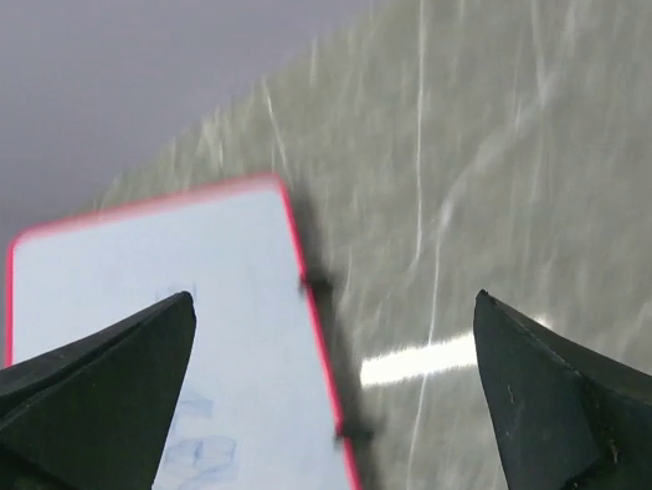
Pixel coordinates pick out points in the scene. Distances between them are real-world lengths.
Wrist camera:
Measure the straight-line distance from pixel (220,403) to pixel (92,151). 484 millimetres
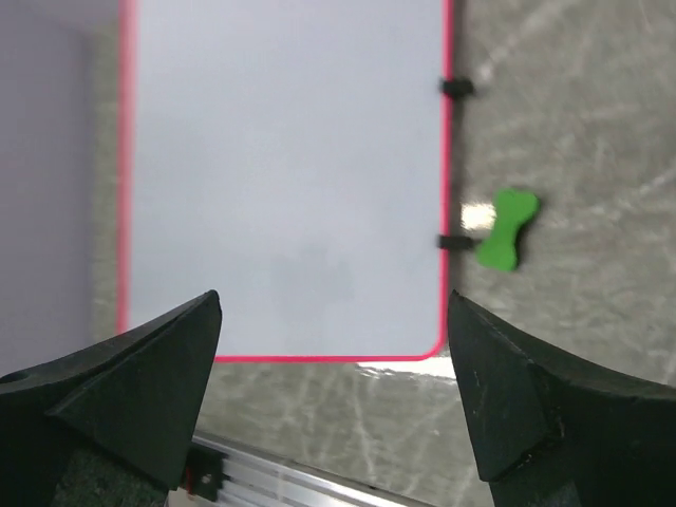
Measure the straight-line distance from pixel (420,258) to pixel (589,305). 150 millimetres
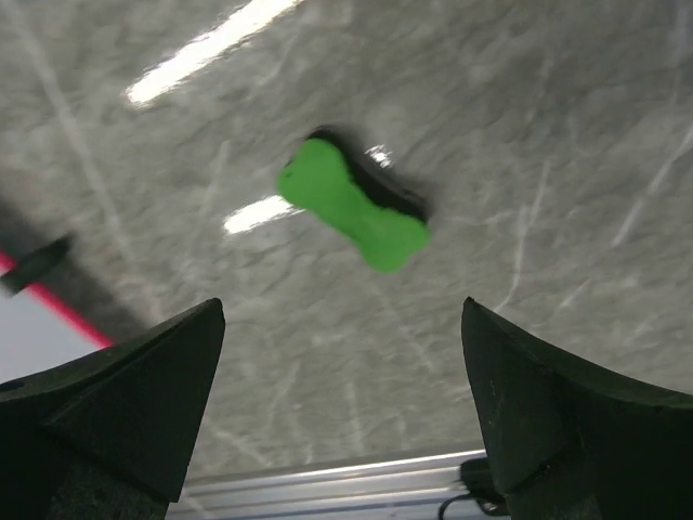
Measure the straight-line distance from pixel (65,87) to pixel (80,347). 161 millimetres
